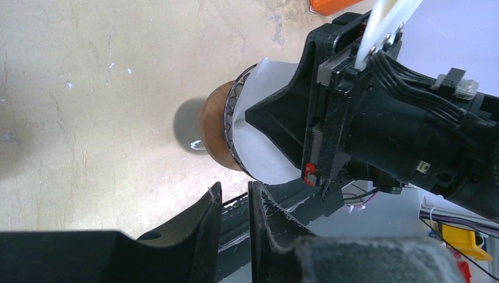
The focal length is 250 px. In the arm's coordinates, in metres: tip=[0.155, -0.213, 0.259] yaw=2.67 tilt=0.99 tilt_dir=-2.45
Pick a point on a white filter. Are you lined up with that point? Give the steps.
White filter: at (265, 162)
Spot straight below the gripper: (156, 166)
Error right in the picture ≈ 0.043 m
Error up in the picture ≈ 0.013 m
Picture right, in the arm's axes = (cos(yaw), sin(yaw)) = (cos(2.67), sin(2.67)) = (-0.891, 0.454)
Picture up, in the arm's axes = (-sin(yaw), cos(yaw)) = (-0.454, -0.891)
Move = error right × picture right + error up × picture up = 0.043 × (-0.891, 0.454) + 0.013 × (-0.454, -0.891) = (-0.044, 0.008) m
New position = tip + move = (0.155, -0.213) + (-0.044, 0.008) = (0.111, -0.205) m
Distance to move = √((-0.044)² + 0.008²) = 0.045 m
Lined up (within 0.02 m)? 0.045 ≥ 0.02, so no
